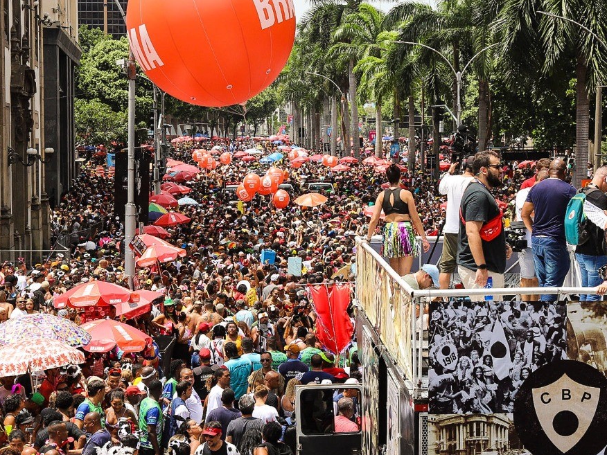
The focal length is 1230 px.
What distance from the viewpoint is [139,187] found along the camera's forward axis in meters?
31.1

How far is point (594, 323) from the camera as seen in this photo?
7.95 metres

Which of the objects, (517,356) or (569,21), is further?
(569,21)

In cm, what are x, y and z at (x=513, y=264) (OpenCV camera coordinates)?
(220, 38, 1281)

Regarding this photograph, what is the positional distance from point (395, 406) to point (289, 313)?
12.5 metres

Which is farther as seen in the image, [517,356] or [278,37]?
[278,37]

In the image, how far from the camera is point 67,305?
784 inches

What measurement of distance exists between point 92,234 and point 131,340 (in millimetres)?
28119

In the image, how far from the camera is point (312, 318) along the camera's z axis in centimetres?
2053

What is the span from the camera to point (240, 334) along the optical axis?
18.0 m

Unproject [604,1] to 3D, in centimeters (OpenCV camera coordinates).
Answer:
(990, -744, 4011)

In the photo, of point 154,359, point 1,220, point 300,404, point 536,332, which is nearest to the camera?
point 536,332

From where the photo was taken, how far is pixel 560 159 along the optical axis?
9.87 meters

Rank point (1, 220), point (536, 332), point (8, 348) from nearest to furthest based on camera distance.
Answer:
point (536, 332) < point (8, 348) < point (1, 220)

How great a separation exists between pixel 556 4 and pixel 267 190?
38.1 ft

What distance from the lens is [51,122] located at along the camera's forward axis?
189 ft

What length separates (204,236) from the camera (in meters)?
37.5

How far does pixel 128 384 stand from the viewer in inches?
583

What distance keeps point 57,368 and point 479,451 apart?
28.1ft

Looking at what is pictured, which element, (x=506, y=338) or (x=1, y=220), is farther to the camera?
(x=1, y=220)

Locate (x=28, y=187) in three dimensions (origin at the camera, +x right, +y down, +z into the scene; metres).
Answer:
(-9.08, -1.32, 41.65)

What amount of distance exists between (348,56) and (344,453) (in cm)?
6996

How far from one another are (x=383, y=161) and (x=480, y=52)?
25330 millimetres
